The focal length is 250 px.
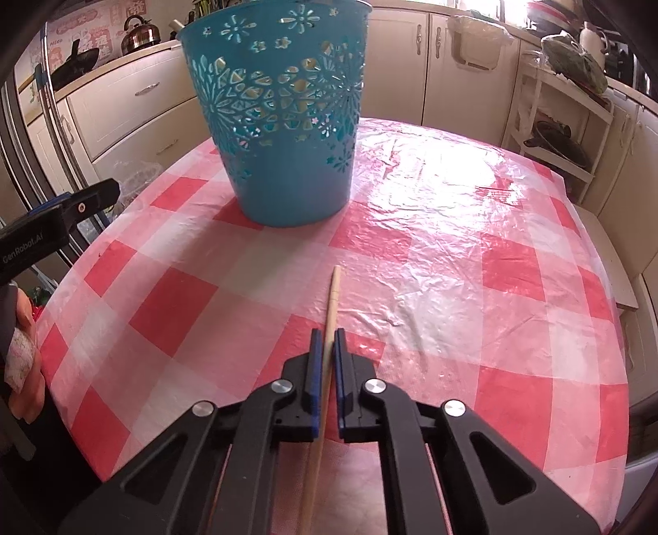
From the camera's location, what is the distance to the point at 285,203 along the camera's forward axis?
0.171 metres

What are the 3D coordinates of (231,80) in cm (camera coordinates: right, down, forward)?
(-5.1, -10.1, 9.5)

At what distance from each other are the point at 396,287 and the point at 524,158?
33.2cm

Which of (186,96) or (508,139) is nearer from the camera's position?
(508,139)

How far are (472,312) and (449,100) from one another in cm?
104.7

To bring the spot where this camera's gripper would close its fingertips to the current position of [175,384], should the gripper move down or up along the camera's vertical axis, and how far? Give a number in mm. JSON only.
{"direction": "down", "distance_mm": 25}

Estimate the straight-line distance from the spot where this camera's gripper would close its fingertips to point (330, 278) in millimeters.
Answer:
45

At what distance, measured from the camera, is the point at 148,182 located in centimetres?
66.5

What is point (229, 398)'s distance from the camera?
111 millimetres

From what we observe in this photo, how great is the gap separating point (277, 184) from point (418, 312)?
119 mm

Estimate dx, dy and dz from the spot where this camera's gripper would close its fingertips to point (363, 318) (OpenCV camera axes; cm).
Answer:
(1.8, -1.3, 0.9)

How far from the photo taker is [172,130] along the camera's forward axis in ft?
3.026

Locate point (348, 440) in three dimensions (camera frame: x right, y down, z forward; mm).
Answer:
(6, 53, 68)

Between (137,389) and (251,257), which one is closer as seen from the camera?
(137,389)

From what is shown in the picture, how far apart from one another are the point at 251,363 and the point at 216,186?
7.71 inches

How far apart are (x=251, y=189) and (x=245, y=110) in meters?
0.062

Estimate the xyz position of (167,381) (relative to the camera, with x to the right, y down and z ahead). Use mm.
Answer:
(-93, 61, 114)

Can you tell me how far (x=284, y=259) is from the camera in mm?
169

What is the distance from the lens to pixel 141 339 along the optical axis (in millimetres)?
130

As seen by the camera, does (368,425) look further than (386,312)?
No

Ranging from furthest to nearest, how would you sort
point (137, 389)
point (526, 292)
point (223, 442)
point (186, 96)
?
point (186, 96), point (526, 292), point (137, 389), point (223, 442)

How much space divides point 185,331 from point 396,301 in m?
0.130

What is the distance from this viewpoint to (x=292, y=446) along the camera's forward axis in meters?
0.096

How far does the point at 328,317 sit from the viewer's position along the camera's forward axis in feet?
0.451

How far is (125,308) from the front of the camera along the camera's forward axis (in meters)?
0.145

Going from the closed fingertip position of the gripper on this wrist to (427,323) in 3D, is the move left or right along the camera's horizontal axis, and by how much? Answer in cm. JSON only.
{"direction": "right", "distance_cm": 5.4}

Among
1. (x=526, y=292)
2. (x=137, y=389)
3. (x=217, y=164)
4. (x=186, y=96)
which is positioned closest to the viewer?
(x=137, y=389)
